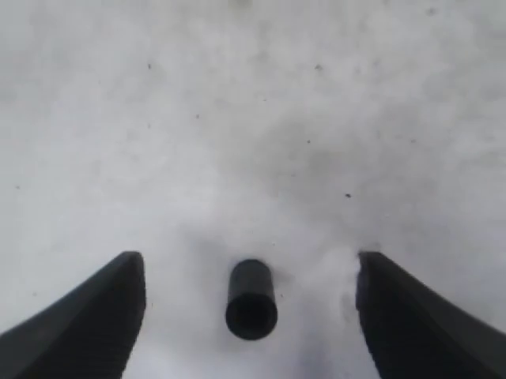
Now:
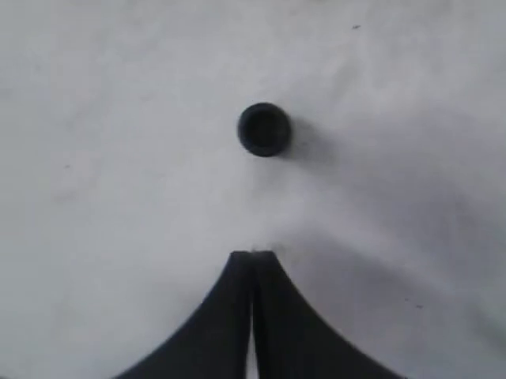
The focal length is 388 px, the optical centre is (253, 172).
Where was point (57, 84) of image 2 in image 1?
[31, 210]
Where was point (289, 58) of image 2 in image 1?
[277, 213]
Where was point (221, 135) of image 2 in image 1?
[202, 279]
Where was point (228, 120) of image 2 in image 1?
[210, 265]
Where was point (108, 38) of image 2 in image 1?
[93, 170]
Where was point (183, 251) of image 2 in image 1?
out of view
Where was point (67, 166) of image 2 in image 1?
[34, 294]
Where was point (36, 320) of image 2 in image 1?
out of view
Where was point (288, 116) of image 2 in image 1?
[270, 268]
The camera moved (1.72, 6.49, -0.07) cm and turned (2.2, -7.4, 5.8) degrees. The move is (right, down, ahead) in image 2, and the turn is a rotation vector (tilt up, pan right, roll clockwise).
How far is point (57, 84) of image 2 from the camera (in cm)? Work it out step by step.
Match in image 1: (31, 210)
Lens distortion: small
With the camera's turn undone = (31, 210) rotated by (-2.2, 7.4, -5.8) degrees = (98, 241)
Disparity in y = 241 − 84 = 157 px
Pixels from centre = 241 − 172 = 69 px
Depth = (focal length × move down − pixels from centre × move ahead) / disparity = (388 × 6.49 − 69 × (-0.07)) / 157 = (2518.12 − (-4.83)) / 157 = 2522.95 / 157 = 16.1 cm
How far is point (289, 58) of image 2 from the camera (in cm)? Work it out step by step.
Match in image 1: (277, 213)
Lens distortion: small
With the camera's turn undone = (277, 213) rotated by (-2.2, 7.4, -5.8) degrees = (333, 224)
Disparity in y = 224 − 58 = 166 px
Pixels from centre = 224 − 172 = 52 px
Depth = (focal length × move down − pixels from centre × move ahead) / disparity = (388 × 6.49 − 52 × (-0.07)) / 166 = (2518.12 − (-3.64)) / 166 = 2521.76 / 166 = 15.2 cm
